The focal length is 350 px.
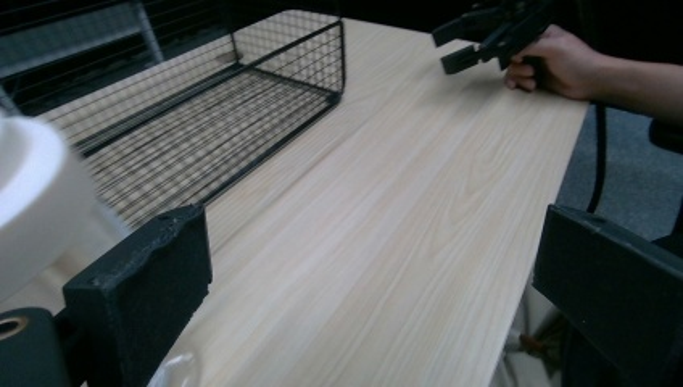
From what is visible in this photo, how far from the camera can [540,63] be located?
0.436 meters

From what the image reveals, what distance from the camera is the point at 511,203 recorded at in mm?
314

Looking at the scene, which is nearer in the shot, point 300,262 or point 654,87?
point 300,262

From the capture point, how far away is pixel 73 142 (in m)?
0.419

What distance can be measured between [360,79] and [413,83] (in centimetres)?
7.6

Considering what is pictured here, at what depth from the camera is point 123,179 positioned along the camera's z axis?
0.364 m

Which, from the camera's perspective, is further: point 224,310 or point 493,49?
point 493,49

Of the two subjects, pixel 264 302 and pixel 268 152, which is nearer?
pixel 264 302

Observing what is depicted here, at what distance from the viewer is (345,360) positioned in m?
0.224

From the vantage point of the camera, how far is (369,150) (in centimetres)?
38.2

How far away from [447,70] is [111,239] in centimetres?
39.0

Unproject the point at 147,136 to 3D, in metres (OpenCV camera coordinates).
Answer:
(-0.236, -0.070, 0.422)

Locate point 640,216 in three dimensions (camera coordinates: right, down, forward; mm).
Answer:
(988, 76, 1147)

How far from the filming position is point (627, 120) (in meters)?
1.534

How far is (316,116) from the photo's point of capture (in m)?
0.427

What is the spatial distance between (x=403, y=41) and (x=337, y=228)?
1.398 feet

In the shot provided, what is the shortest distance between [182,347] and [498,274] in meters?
0.231

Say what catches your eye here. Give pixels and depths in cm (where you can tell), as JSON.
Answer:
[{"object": "lid", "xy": [26, 194], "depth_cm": 10.0}, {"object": "basket", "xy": [339, 55]}]
